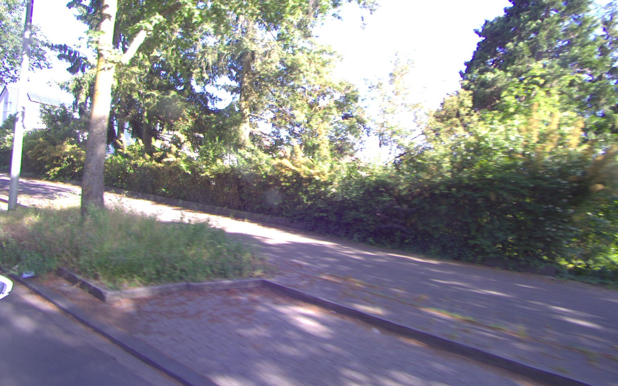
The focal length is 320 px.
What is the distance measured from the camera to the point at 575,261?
26.9 ft

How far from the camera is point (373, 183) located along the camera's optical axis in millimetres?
8744

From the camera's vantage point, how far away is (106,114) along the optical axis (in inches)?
235

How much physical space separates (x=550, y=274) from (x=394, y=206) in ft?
11.7

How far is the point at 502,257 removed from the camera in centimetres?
731

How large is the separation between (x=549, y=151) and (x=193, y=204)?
38.0ft

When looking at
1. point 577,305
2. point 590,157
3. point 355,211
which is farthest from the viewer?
point 355,211

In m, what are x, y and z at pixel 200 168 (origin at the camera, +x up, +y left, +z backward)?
(1.29, 4.40, -12.65)

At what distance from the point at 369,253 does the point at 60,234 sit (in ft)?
19.5

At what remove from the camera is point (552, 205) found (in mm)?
6828

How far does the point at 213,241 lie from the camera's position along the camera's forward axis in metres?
5.47

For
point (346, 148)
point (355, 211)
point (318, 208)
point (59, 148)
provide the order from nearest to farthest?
point (355, 211) → point (318, 208) → point (346, 148) → point (59, 148)

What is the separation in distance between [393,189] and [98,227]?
6.64 metres

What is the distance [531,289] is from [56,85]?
68.2 feet

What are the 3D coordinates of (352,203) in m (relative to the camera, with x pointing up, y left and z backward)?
(-0.05, -1.24, -9.31)

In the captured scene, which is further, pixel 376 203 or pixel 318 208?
pixel 318 208

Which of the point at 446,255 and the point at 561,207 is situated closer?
the point at 561,207

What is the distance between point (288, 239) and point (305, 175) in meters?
2.72

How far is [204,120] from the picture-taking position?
15.0 meters

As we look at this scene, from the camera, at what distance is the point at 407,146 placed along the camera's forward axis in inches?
372

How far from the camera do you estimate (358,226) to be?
9.16 metres

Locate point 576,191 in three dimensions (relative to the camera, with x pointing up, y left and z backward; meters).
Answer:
(0.20, -5.41, -6.45)

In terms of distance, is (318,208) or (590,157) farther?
(318,208)
